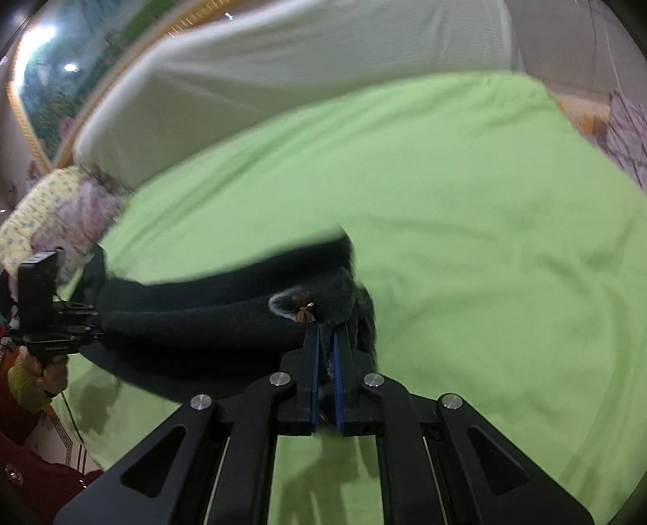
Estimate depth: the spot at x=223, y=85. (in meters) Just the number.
0.419

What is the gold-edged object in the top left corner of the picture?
A framed picture.

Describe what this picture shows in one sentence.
A black gripper holds a piece of dark fabric over a bed with a light green sheet, while a person's hand holds another black device at the left.

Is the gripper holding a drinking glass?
No, it's holding dark fabric.

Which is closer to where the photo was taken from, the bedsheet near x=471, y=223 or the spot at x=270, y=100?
bedsheet near x=471, y=223

